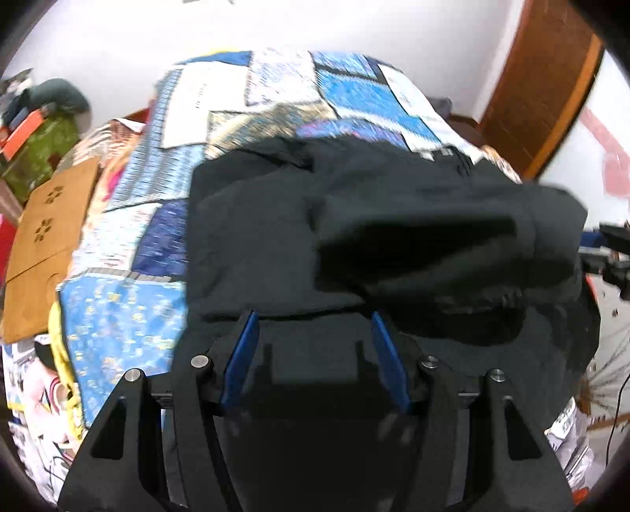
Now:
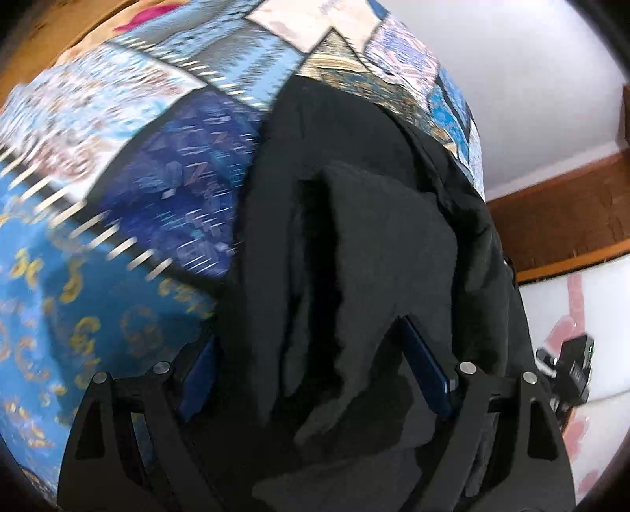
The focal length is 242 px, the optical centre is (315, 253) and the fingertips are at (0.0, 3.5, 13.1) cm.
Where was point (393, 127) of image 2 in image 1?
[242, 153]
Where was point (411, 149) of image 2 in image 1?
[256, 157]
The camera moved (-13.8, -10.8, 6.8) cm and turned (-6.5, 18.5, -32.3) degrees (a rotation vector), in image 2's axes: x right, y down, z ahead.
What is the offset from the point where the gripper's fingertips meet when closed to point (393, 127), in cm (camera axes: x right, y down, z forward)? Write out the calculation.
Match in image 1: (242, 153)
Lens distortion: too large to triangulate
Depth ≈ 16.1 cm
Right of the camera ≈ 6.0 cm
Down from the camera ≈ -9.7 cm
Offset = (right, down, depth) - fingertips = (6.0, -9.7, 16.1) - (0.0, 3.5, 13.1) = (6.0, -13.2, 3.0) cm
Between the fingers? no
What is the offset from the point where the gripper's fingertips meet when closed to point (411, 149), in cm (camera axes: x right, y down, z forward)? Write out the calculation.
Match in image 1: (256, 157)
Lens distortion: significant, but it mostly cancels in the depth
With the camera's turn undone = (256, 157) rotated by (6.5, -18.5, 32.3) degrees = (245, 69)
Parallax in x = 245 - 411 = -166 px
Pixels from centre = 245 - 315 = -70 px
Depth = (focal length × move right - pixels from centre × move ahead) / parallax = (242 × (-13.8) - (-70) × 6.8) / (-166) = (-3339.6 - (-476)) / (-166) = -2863.6 / (-166) = 17.3 cm
Right of the camera ≈ 7.8 cm
Down from the camera ≈ -8.4 cm
Offset = (right, down, depth) - fingertips = (7.8, -8.4, 17.3) - (0.0, 3.5, 13.1) = (7.8, -11.9, 4.2) cm
Between the fingers? no
